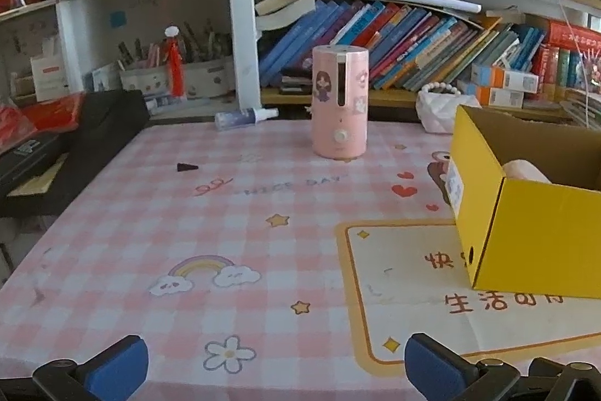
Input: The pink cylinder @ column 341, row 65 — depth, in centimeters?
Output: 52.1
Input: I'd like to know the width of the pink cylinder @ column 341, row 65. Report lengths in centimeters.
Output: 8.2
